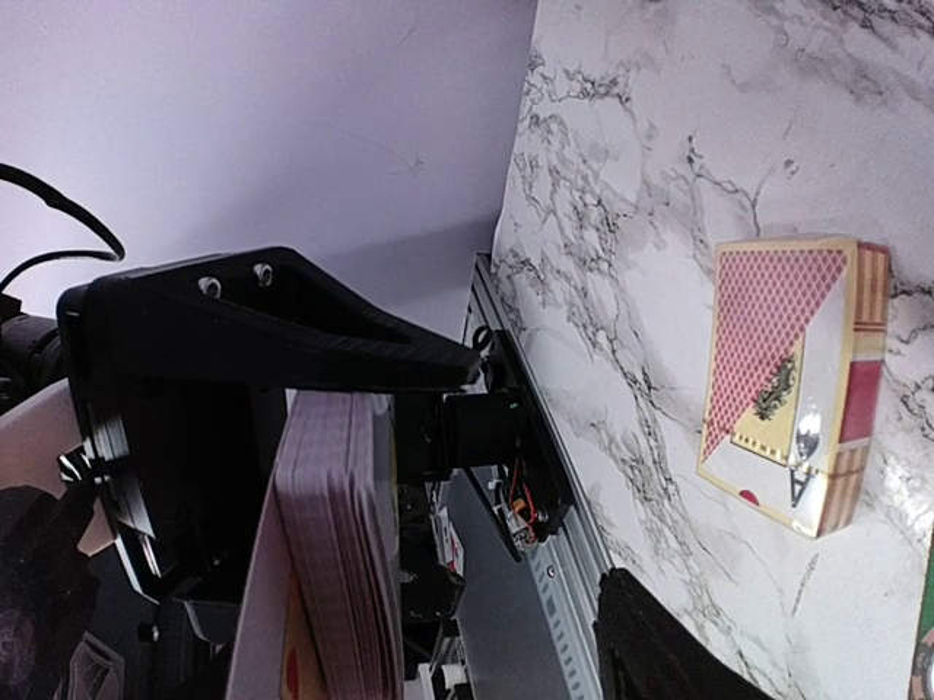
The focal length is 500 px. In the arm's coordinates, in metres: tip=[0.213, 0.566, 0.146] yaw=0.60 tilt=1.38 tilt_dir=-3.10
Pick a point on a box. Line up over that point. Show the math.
Box: at (796, 379)
Where the gripper would land: (460, 601)
Gap right in the picture ~ -0.009 m (measured parallel to the ground, though from here the point appears right of the landing spot)
Gap up in the picture ~ 0.043 m
Picture right, in the arm's axes = (cos(yaw), sin(yaw)) = (cos(0.60), sin(0.60)) = (0.825, 0.565)
Picture up, in the arm's axes = (-sin(yaw), cos(yaw)) = (-0.565, 0.825)
Move = gap right * picture right + gap up * picture up = -0.009 * (0.825, 0.565) + 0.043 * (-0.565, 0.825) = (-0.032, 0.030) m
Target = tip + move = (0.213, 0.566) + (-0.032, 0.030) = (0.181, 0.596) m
Distance to move = sqrt((-0.032)**2 + 0.030**2) = 0.044 m
Lined up to begin with (within 0.02 m)? 0.044 >= 0.02, so no
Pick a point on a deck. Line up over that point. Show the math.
Deck: at (329, 570)
Where the gripper would land: (460, 601)
Gap right in the picture ~ 0.022 m (measured parallel to the ground, though from here the point appears left of the landing spot)
Gap up in the picture ~ 0.016 m
Picture right, in the arm's axes = (cos(yaw), sin(yaw)) = (cos(0.60), sin(0.60)) = (0.825, 0.565)
Picture up, in the arm's axes = (-sin(yaw), cos(yaw)) = (-0.565, 0.825)
Move = gap right * picture right + gap up * picture up = 0.022 * (0.825, 0.565) + 0.016 * (-0.565, 0.825) = (0.009, 0.026) m
Target = tip + move = (0.213, 0.566) + (0.009, 0.026) = (0.222, 0.592) m
Distance to move = sqrt(0.009**2 + 0.026**2) = 0.028 m
Lined up to begin with (within 0.02 m)? 0.028 >= 0.02, so no
